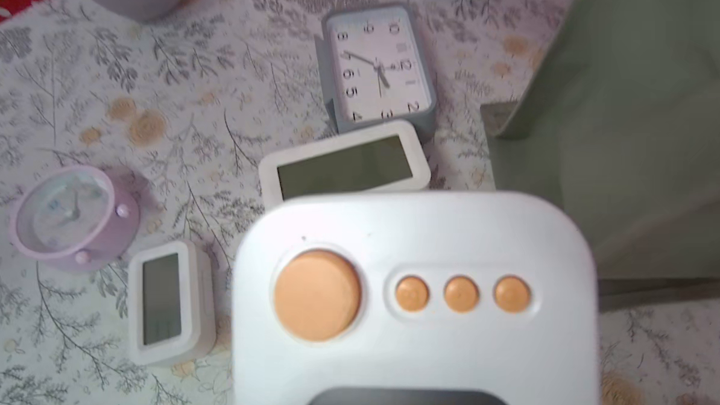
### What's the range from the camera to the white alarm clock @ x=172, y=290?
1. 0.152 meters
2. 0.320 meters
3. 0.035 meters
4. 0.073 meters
2. 0.320 meters

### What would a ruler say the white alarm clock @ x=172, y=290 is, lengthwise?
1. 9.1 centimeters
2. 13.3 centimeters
1. 9.1 centimeters

